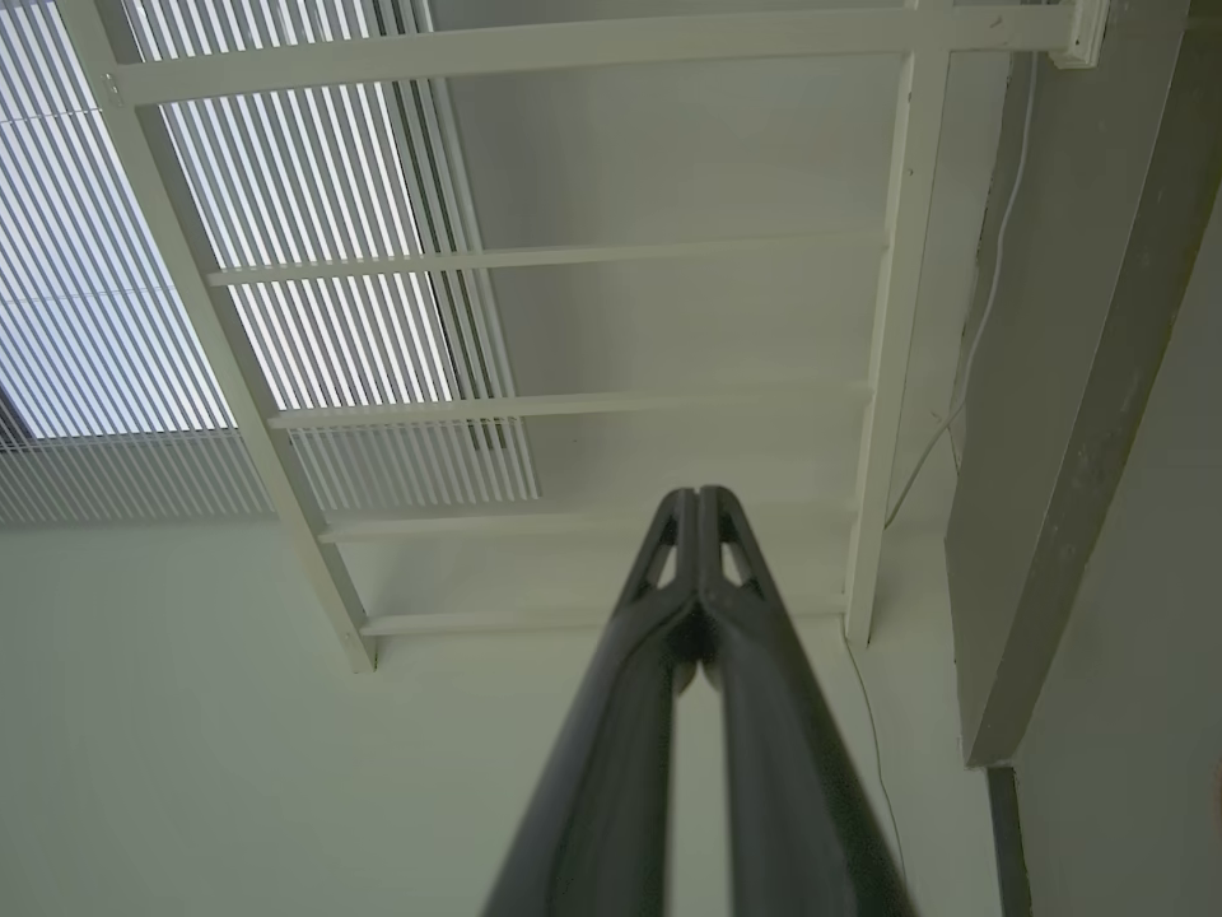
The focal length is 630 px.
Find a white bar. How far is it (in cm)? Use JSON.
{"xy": [924, 74], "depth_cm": 60.6}
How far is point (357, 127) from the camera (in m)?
0.748
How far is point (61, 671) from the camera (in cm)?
109.1
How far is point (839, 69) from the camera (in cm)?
81.0
